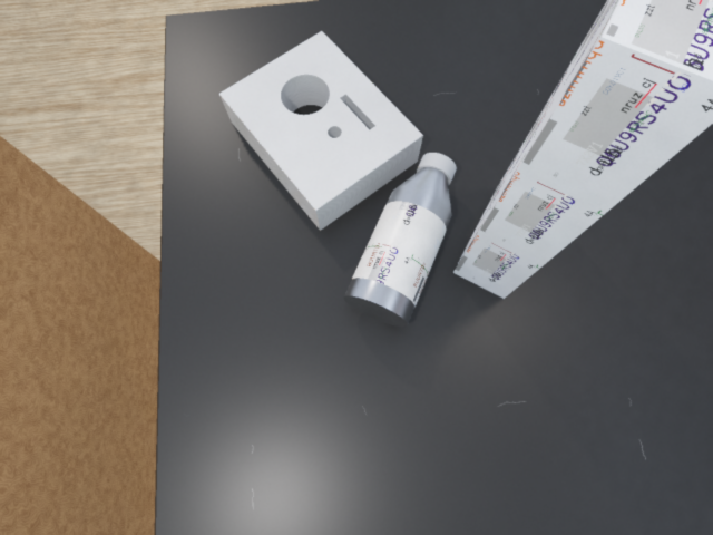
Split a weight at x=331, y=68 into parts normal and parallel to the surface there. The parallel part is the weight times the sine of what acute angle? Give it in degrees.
0°
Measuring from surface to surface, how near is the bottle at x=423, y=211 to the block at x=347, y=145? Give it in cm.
1 centimetre
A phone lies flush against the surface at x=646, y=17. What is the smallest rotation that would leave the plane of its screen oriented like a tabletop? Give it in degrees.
0°
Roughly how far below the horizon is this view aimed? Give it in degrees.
72°
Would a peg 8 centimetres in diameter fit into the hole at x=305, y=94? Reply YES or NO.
NO
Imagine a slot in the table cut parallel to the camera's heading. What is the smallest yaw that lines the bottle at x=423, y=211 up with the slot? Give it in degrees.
25°
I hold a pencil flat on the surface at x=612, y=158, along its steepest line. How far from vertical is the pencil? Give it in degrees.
0°
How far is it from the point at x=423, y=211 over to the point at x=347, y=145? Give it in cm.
9 centimetres
